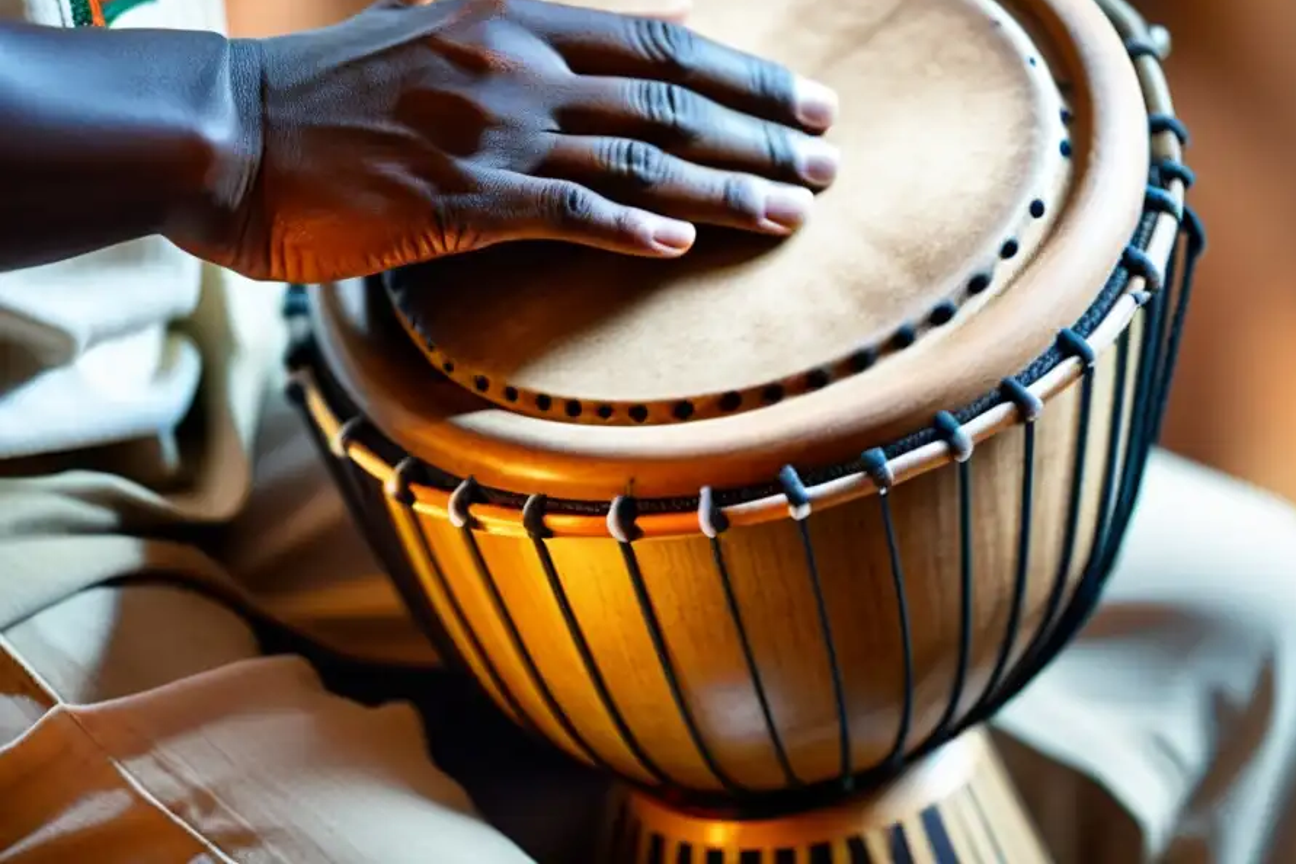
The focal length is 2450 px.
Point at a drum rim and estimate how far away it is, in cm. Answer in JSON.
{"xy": [834, 485], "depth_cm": 74.6}
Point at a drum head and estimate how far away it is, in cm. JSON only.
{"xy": [819, 303], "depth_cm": 78.2}
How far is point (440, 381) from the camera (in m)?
0.811
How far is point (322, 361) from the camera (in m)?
0.861
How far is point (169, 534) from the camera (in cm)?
92.4
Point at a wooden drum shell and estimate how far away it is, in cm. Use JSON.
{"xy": [783, 565], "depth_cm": 77.0}
